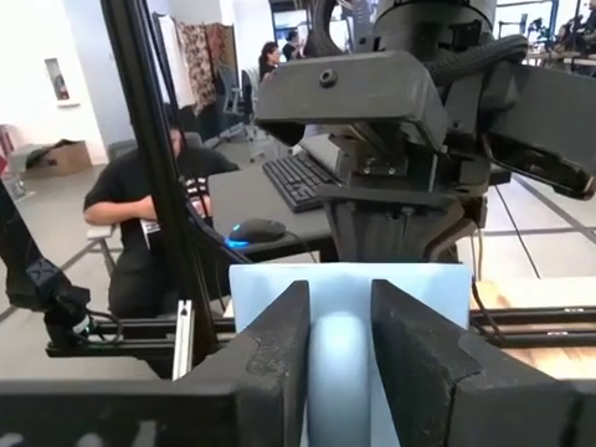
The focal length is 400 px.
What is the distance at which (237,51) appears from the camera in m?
5.37

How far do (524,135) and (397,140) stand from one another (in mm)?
62

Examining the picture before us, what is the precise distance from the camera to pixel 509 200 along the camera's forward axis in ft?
10.55

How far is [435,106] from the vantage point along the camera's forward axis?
13.4 centimetres

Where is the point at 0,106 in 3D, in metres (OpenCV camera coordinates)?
(-3.484, -1.376, 4.745)

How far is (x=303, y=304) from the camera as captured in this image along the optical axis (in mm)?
88

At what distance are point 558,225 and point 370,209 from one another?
3103mm

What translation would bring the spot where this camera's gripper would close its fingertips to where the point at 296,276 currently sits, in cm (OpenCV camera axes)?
(-1.3, -0.4, 0.9)

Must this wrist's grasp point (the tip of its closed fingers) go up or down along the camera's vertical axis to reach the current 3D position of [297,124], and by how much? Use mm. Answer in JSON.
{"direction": "up", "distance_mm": 56}

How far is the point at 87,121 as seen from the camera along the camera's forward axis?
5.14 meters

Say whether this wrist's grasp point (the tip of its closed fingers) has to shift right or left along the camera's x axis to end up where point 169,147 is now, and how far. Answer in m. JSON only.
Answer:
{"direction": "left", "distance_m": 0.177}

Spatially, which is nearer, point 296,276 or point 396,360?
point 396,360

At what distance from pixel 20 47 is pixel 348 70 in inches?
232.16

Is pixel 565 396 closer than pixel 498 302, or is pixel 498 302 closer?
pixel 565 396

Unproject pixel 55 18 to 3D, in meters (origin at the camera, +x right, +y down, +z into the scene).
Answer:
(-2.827, -2.395, 4.716)

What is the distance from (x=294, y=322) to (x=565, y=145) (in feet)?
0.49

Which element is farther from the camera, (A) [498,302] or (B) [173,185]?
(A) [498,302]

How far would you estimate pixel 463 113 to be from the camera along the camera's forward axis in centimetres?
17.3

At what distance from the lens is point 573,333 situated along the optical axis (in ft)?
1.88

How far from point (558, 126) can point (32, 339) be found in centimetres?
259.1

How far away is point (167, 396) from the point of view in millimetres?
34

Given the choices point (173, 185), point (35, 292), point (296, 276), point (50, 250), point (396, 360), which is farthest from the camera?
point (50, 250)

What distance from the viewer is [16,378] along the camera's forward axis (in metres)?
1.88

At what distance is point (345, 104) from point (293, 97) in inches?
0.70

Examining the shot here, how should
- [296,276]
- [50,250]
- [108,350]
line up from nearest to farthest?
[296,276] < [108,350] < [50,250]

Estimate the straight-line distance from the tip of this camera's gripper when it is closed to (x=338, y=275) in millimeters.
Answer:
7

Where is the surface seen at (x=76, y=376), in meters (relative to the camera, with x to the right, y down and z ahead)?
(-1.019, 0.706, 1.845)
